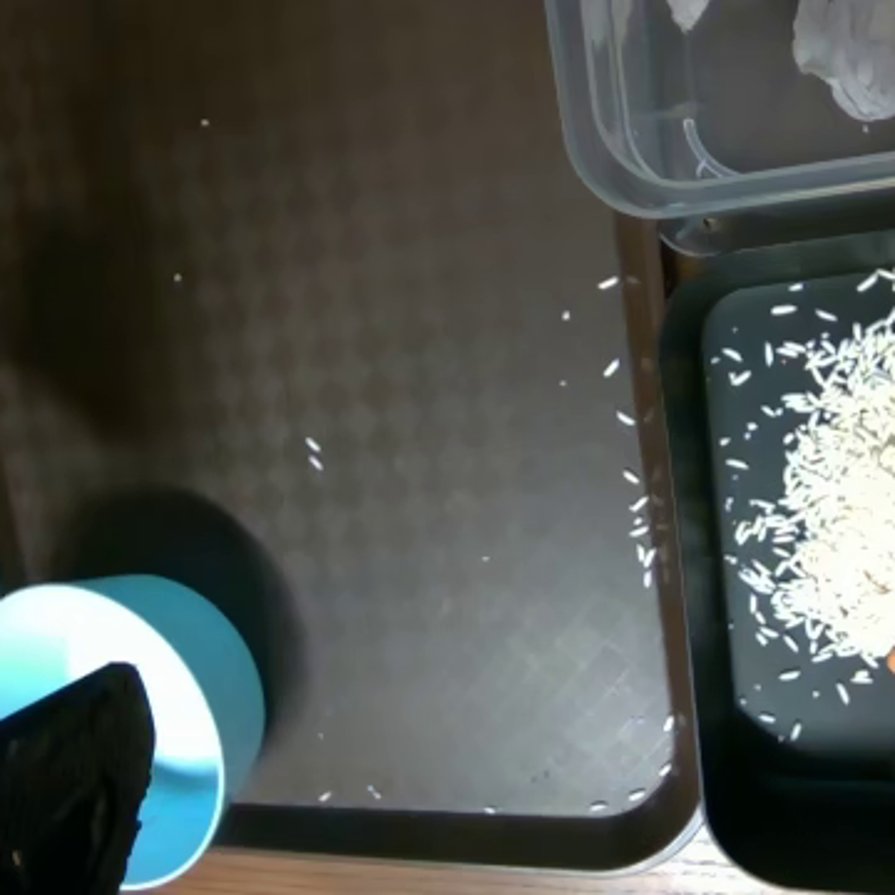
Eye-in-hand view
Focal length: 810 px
the white tissue at <883, 50> less than 0.31 meters from the end effector fingertips
A. Yes B. No
A
